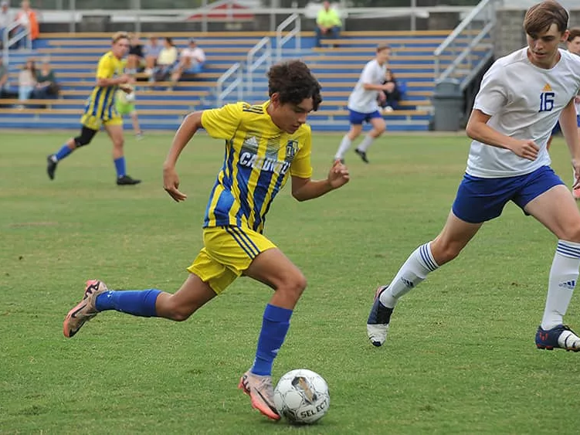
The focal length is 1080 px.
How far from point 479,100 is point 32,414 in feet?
10.3

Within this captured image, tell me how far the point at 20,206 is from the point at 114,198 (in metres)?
1.38

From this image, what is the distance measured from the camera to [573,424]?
16.4 feet

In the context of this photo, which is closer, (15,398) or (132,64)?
(15,398)

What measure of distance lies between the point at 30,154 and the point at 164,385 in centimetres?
1847

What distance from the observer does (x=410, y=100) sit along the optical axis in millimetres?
32443

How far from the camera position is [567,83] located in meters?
6.52

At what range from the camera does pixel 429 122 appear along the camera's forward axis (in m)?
30.8

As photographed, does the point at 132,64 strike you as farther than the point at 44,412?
Yes

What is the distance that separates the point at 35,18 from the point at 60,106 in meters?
4.78

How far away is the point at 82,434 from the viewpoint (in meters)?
4.91

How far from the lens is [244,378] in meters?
5.36

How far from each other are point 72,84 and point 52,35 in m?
3.61

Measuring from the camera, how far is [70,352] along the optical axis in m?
6.51

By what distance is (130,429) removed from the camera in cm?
500

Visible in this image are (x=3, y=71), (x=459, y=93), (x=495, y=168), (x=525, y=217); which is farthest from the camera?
(x=3, y=71)

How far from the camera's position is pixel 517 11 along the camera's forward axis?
32.8 m

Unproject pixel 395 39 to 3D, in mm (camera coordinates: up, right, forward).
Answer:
(5731, 3413, 35065)

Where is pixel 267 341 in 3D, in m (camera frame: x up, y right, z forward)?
(-0.61, -0.11, 5.32)

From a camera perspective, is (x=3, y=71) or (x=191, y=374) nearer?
(x=191, y=374)

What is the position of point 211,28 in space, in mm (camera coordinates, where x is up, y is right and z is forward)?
(6536, -2732, 37583)

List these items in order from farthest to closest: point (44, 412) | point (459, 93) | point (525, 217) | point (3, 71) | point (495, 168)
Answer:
1. point (3, 71)
2. point (459, 93)
3. point (525, 217)
4. point (495, 168)
5. point (44, 412)

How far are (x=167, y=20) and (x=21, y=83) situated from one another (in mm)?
5820
